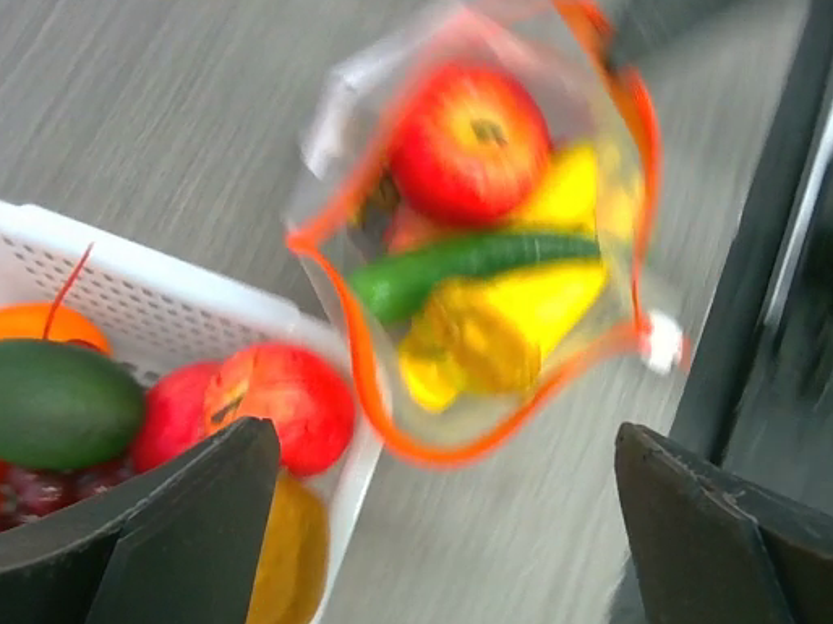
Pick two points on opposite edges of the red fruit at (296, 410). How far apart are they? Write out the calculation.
True size ≈ 6.7 cm
Edge pixels: (217, 372), (350, 436)
Size in the image = √((350 − 217)² + (436 − 372)²) = 148 px
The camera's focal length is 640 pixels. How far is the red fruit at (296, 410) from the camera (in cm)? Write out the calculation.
Depth = focal length × true size ÷ size in the image = 640 × 6.7 ÷ 148 = 29.0 cm
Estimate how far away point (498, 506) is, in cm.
40.9
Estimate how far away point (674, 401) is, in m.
0.44
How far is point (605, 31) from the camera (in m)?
0.18
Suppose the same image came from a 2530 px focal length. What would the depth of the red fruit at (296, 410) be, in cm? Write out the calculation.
Depth = focal length × true size ÷ size in the image = 2530 × 6.7 ÷ 148 = 114.5 cm
